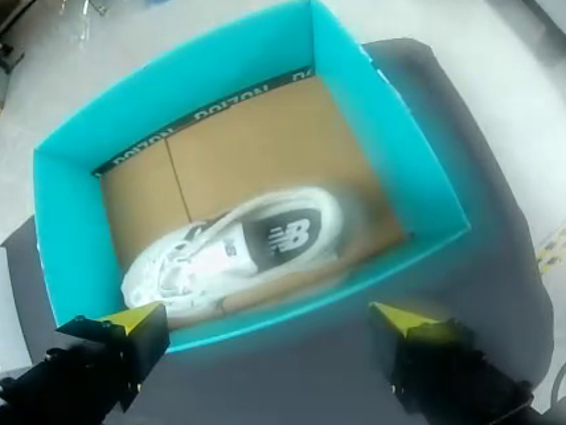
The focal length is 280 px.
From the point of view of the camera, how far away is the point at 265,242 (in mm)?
283

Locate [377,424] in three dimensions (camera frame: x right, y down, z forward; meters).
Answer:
(0.140, 0.304, 0.299)

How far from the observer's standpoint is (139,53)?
1.416 m

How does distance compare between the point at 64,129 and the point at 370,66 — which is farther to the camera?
the point at 64,129

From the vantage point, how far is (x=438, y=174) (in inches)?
7.91

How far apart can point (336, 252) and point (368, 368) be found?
0.167 metres

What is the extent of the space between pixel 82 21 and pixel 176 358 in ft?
9.606

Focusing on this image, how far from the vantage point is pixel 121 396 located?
0.069 meters

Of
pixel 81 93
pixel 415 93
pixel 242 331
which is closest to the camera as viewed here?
pixel 242 331

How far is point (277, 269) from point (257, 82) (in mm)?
255

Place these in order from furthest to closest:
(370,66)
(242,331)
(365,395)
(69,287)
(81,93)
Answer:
(81,93) > (365,395) > (69,287) > (370,66) > (242,331)

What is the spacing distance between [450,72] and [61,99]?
8.516 feet

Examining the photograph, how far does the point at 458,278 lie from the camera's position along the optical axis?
1.048 feet

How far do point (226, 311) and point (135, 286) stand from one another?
12.0 cm

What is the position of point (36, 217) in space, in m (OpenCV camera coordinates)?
(-0.291, 0.009, 0.235)

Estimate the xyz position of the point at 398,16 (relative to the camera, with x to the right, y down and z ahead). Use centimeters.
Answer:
(69.3, -113.2, 123.1)

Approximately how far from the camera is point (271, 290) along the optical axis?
0.338 meters

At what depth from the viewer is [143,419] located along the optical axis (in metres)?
0.331

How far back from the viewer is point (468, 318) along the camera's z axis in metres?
0.309

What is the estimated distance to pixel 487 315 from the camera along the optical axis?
30.5cm

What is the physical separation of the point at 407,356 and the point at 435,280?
0.303m

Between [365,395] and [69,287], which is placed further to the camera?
[365,395]
